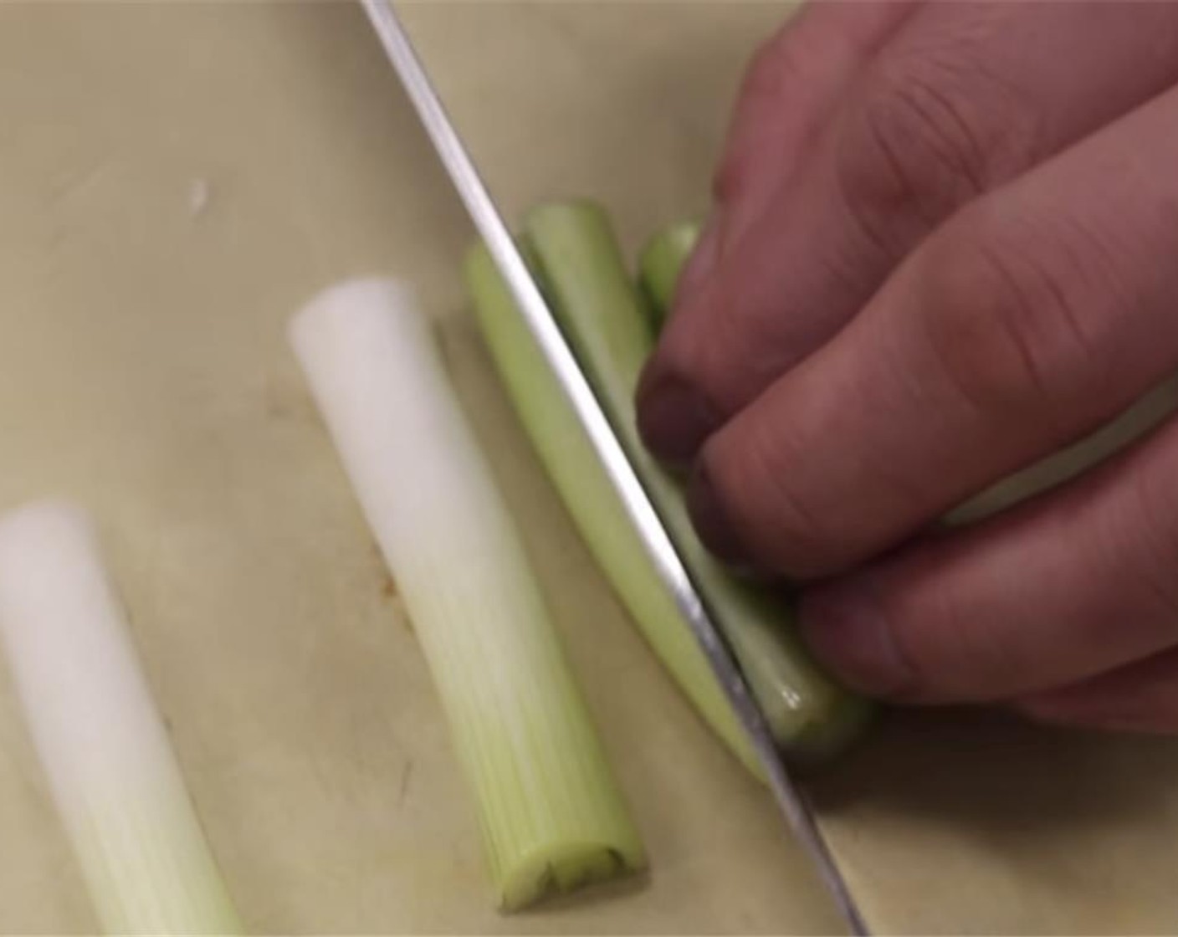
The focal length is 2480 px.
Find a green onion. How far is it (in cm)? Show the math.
Position in the image: (465, 596)
Opposite edges: (343, 284), (583, 883)
Span in the image = √((583 − 343)² + (883 − 284)²) = 645 px
Real span ≈ 6.3 cm
Distance = focal length × real span ÷ span in the image = 2480 × 6.3 ÷ 645 = 24.2 cm
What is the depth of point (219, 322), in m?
0.265
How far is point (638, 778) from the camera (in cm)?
24.1
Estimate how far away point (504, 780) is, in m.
0.233
